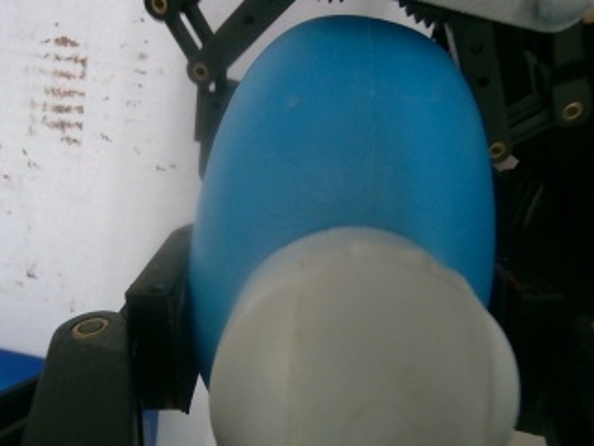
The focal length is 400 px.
Q: distance between the cap at 364,342 and point 101,158 (centimetres)? Use a full sentence.
Answer:
The straight-line distance between the cap at 364,342 and point 101,158 is 30.6 centimetres.
Q: distance between point 433,162 and point 394,158 (centimetres)? Use a full sentence.
Answer:
The straight-line distance between point 433,162 and point 394,158 is 0.7 centimetres.
Q: distance between point 154,151 and point 336,78 (centimetres)? Use a full sentence.
Answer:
The straight-line distance between point 154,151 and point 336,78 is 26.0 centimetres.
Q: distance between point 116,60 and point 266,298 (centimetres)? Use a full sentence.
Answer:
The straight-line distance between point 116,60 and point 266,298 is 29.4 centimetres.
What's the distance to point 394,158 from the camera position (centimetres)? Use a full sentence.
Answer:
Point 394,158 is at a depth of 7.2 centimetres.
Work out whether the cap at 364,342 or point 101,158 is the more distant one. Use a full sentence.
Answer:
Given the cap at 364,342 and point 101,158, the farther one from the lens is point 101,158.
